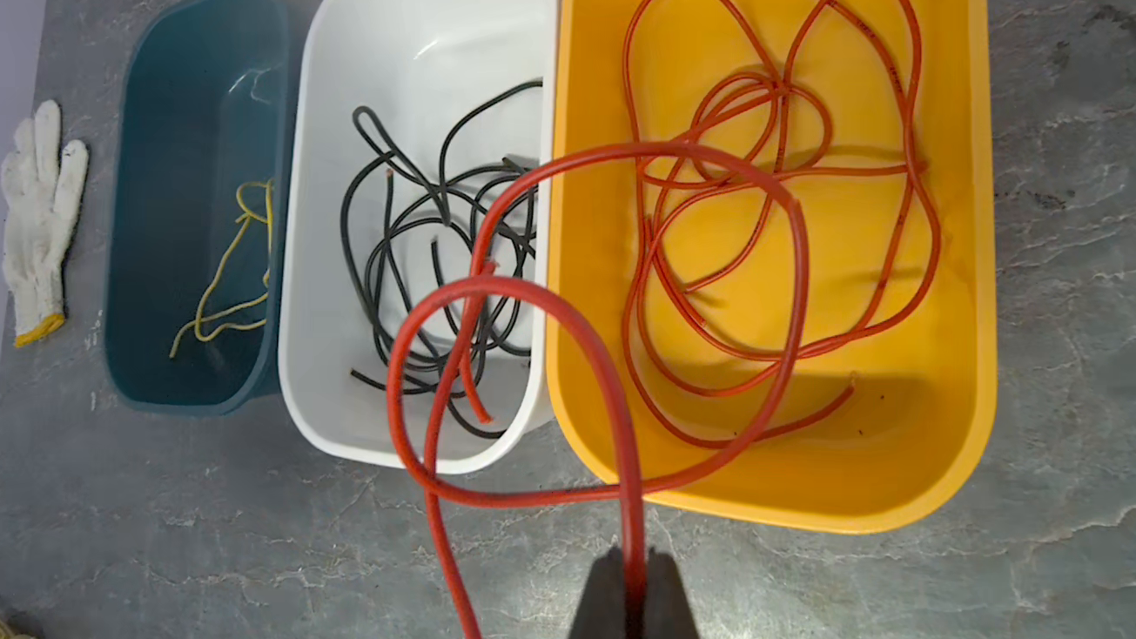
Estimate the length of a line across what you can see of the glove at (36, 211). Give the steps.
Real size ≈ 21.9 cm
Edge pixels: (17, 346), (53, 100)
Apparent size = √((53 − 17)² + (346 − 100)²) = 249 px
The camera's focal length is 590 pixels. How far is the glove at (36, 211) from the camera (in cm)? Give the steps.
Distance = focal length × real size / apparent size = 590 × 21.9 / 249 = 51.9 cm
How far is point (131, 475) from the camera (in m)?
0.46
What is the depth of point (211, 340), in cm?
42.0
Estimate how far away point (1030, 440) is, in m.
0.23
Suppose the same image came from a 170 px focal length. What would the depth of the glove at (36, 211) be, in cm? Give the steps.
Distance = focal length × real size / apparent size = 170 × 21.9 / 249 = 15.0 cm
